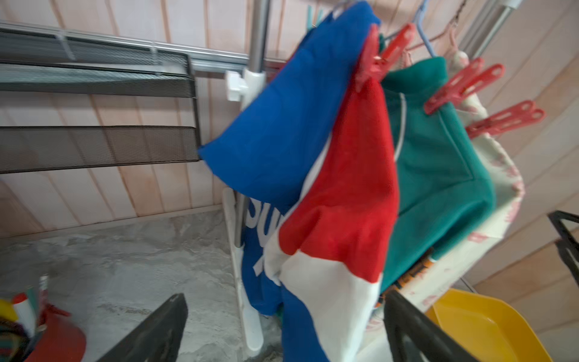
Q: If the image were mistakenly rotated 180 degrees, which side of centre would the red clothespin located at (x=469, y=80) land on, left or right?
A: left
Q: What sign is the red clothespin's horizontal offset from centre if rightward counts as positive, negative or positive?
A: positive
